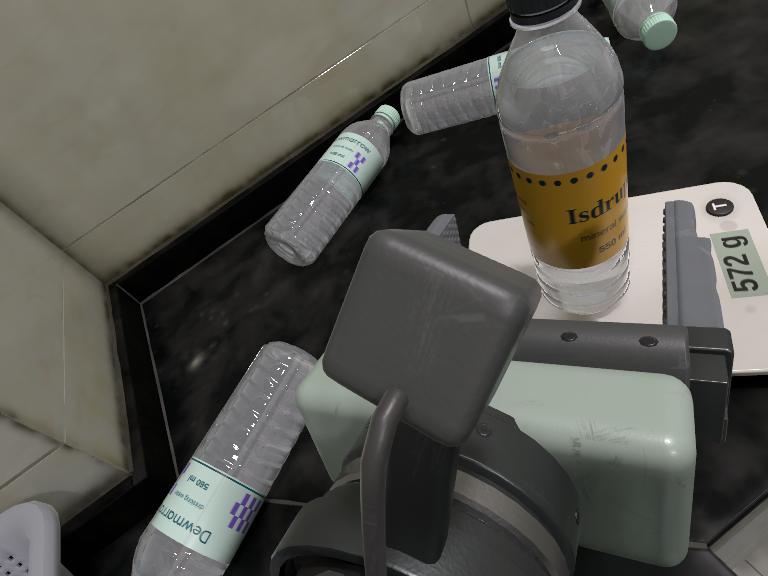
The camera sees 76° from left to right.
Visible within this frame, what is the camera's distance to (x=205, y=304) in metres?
0.582

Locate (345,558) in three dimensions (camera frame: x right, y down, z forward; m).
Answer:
(-0.007, 0.052, 0.094)

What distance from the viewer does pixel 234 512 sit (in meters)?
0.347

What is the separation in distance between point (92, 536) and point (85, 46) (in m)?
0.448

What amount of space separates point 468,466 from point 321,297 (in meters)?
0.412

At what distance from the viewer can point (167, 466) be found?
435 mm

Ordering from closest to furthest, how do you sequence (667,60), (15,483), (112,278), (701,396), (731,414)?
(701,396) < (731,414) < (15,483) < (667,60) < (112,278)

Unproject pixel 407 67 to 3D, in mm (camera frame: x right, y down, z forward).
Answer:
(31, -290, 649)

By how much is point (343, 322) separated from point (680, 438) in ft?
0.282

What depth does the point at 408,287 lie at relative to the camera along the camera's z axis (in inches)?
2.55

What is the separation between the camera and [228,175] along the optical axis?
24.14 inches

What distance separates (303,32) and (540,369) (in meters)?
0.550

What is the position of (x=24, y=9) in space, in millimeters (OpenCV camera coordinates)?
(-324, -251, 444)

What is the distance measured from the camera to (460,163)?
563 millimetres

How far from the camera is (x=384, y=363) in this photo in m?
0.067

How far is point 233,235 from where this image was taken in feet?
2.115

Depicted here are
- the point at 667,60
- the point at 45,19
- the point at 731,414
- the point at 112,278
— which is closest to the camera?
the point at 731,414

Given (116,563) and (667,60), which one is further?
(667,60)

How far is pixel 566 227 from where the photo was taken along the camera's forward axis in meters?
0.293

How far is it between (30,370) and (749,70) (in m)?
0.694

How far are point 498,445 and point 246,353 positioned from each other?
16.73 inches

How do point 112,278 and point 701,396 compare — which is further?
point 112,278
